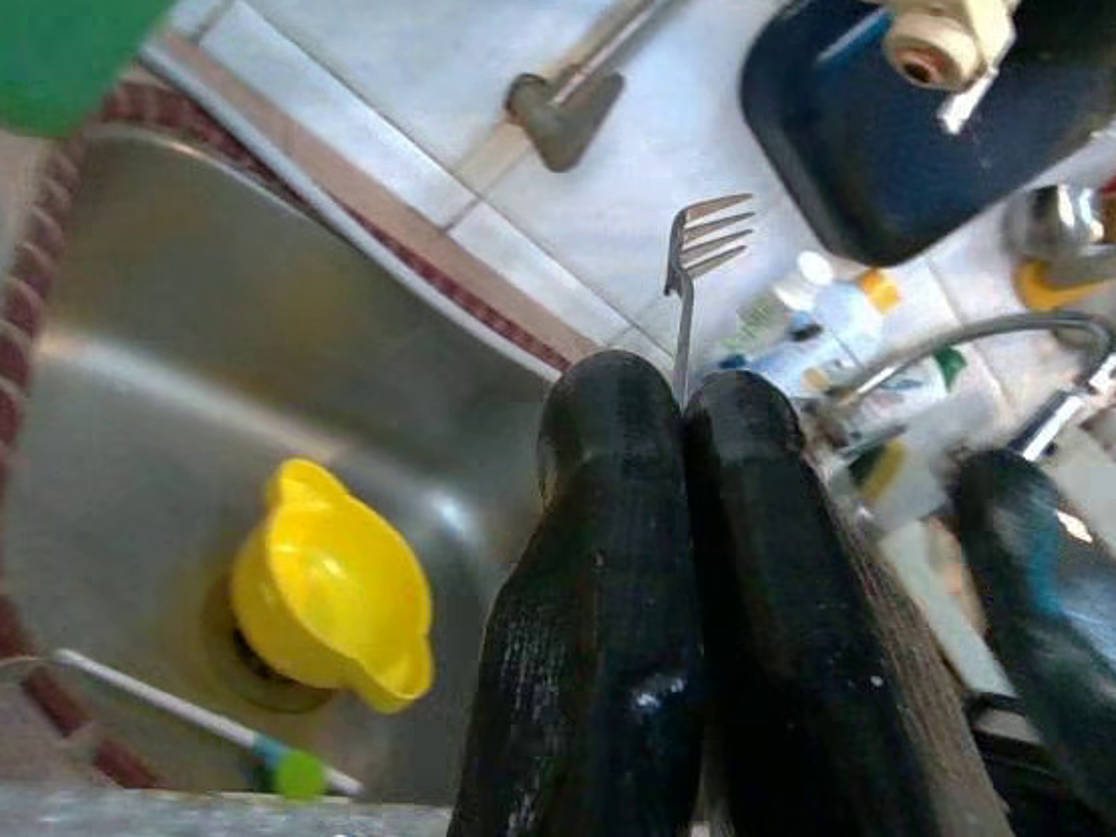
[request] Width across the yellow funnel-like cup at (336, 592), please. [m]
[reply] Looks like 0.11 meters.
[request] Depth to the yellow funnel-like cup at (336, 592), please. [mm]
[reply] Its depth is about 453 millimeters.
